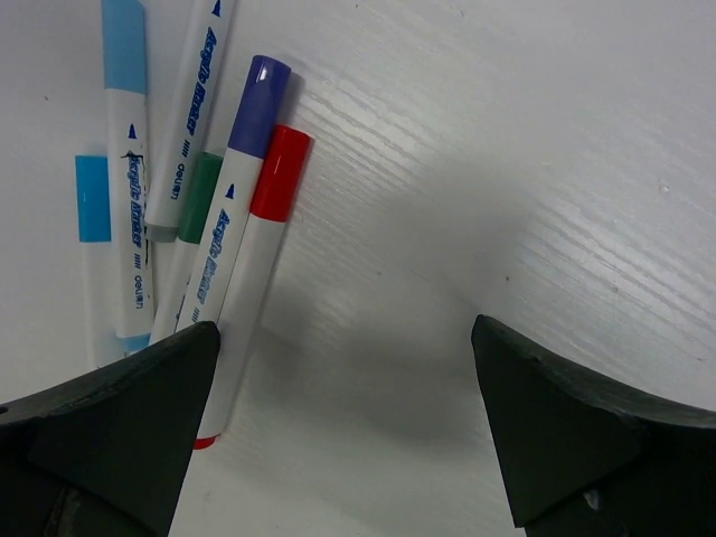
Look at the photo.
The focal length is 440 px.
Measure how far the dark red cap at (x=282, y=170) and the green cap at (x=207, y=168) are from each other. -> That's roughly 2.6 centimeters.
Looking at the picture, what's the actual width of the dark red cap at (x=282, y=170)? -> Looks like 1.3 centimeters.
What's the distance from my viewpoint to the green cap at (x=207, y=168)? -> 14.7 centimeters from the camera.
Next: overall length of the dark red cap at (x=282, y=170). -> It's about 3.0 centimeters long.
